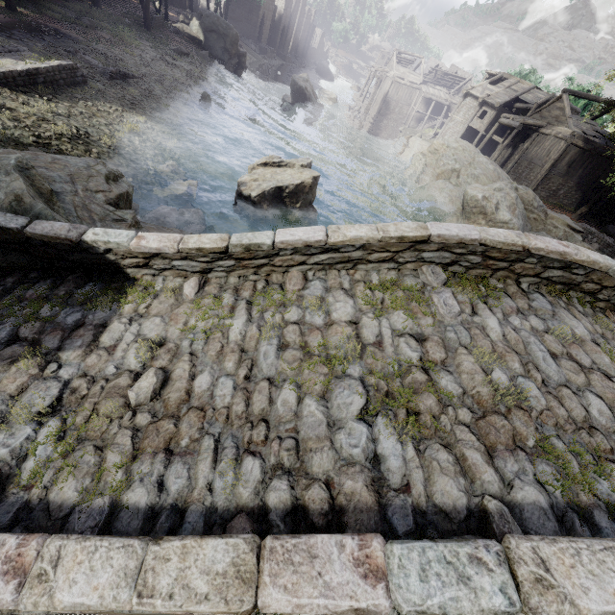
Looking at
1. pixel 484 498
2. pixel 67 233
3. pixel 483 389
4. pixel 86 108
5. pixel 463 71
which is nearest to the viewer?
pixel 484 498

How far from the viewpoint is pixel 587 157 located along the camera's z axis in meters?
27.3

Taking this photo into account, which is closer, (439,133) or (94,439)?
(94,439)

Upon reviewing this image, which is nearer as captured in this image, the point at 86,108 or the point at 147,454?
the point at 147,454

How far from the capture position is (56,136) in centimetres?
879

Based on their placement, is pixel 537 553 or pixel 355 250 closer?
pixel 537 553

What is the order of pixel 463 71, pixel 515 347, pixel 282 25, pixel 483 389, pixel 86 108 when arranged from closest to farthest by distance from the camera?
1. pixel 483 389
2. pixel 515 347
3. pixel 86 108
4. pixel 282 25
5. pixel 463 71

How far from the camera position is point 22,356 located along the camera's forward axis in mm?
3594

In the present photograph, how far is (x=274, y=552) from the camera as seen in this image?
6.07 ft

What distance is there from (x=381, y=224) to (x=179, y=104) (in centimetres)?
1744

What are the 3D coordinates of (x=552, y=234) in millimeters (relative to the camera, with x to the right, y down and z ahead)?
(15248, -4523, 19172)

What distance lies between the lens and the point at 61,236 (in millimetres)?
4379

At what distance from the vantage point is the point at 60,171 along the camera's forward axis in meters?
6.57

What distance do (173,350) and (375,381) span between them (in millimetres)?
2526

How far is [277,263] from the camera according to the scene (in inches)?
185

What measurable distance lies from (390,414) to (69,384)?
3573mm

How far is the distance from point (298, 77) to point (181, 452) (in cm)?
4153

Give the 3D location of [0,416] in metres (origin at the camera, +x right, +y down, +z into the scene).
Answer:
(-3.19, 1.13, 3.19)

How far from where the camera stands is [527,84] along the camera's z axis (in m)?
37.4

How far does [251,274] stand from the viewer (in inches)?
191

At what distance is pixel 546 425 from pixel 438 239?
253cm

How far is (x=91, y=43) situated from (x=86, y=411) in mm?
20982

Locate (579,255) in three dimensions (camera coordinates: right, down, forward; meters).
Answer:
(3.95, -0.76, 4.46)
